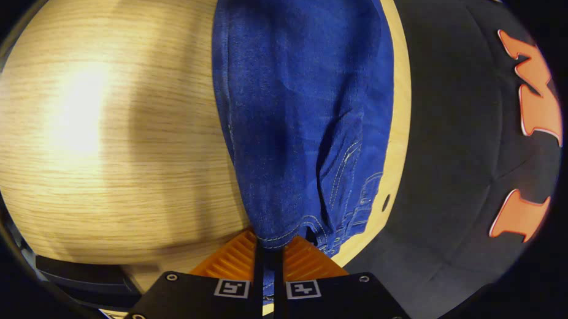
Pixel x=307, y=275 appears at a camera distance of 0.08 m.
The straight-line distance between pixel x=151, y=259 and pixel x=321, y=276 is 0.10 m.
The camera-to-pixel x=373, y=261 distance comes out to 0.54 m.
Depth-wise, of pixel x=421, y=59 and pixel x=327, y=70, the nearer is pixel x=327, y=70.
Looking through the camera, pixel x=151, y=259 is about 0.08 m away.
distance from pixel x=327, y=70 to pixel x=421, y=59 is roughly 0.60 m
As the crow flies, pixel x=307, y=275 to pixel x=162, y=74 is 0.13 m.
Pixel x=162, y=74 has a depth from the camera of 0.07 m.
